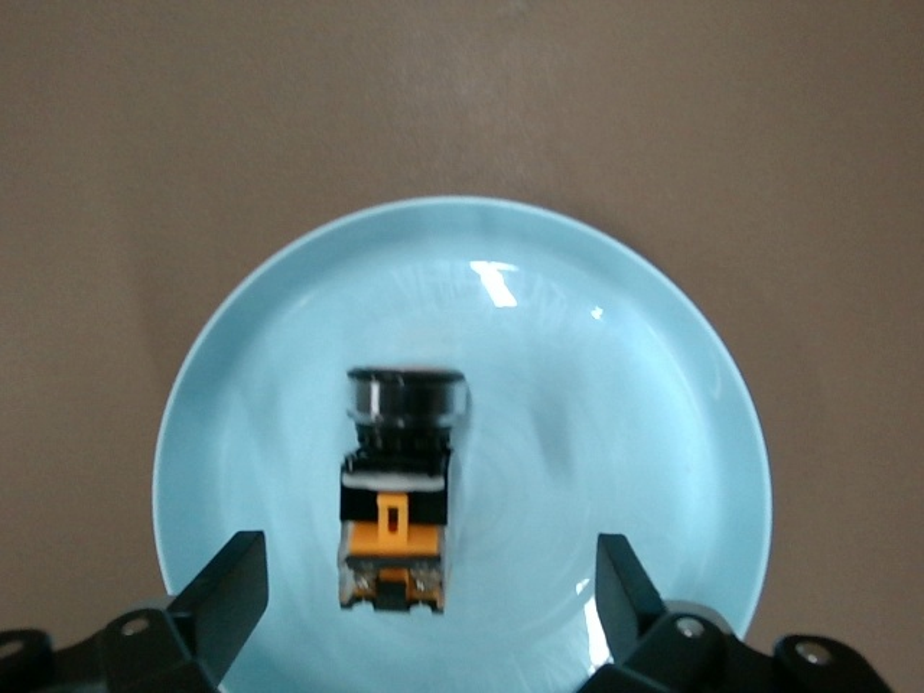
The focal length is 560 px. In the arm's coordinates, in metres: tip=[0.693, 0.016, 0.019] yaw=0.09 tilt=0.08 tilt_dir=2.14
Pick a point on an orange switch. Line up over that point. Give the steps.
Orange switch: at (397, 498)
Spot straight below the gripper: (431, 564)
Error right in the image ≈ -0.007 m
Error up in the image ≈ 0.024 m
Image right, in the arm's axes = (cos(yaw), sin(yaw)) = (cos(0.09), sin(0.09)) = (0.996, 0.090)
Image up, in the arm's axes = (-sin(yaw), cos(yaw)) = (-0.090, 0.996)
Move = error right * image right + error up * image up = -0.007 * (0.996, 0.090) + 0.024 * (-0.090, 0.996) = (-0.009, 0.023) m
New position = tip + move = (0.693, 0.016) + (-0.009, 0.023) = (0.684, 0.039) m
Length of the move = sqrt((-0.009)^2 + 0.023^2) = 0.025 m
Lined up to begin with (within 0.02 m)? 0.025 >= 0.02, so no
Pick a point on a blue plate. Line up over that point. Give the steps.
Blue plate: at (635, 390)
Spot straight below the gripper: (431, 564)
Error right in the image ≈ 0.065 m
Error up in the image ≈ 0.048 m
Image right, in the arm's axes = (cos(yaw), sin(yaw)) = (cos(0.09), sin(0.09)) = (0.996, 0.090)
Image up, in the arm's axes = (-sin(yaw), cos(yaw)) = (-0.090, 0.996)
Move = error right * image right + error up * image up = 0.065 * (0.996, 0.090) + 0.048 * (-0.090, 0.996) = (0.060, 0.054) m
New position = tip + move = (0.693, 0.016) + (0.060, 0.054) = (0.753, 0.070) m
Length of the move = sqrt(0.060^2 + 0.054^2) = 0.081 m
Lined up to begin with (within 0.02 m)? 0.081 >= 0.02, so no
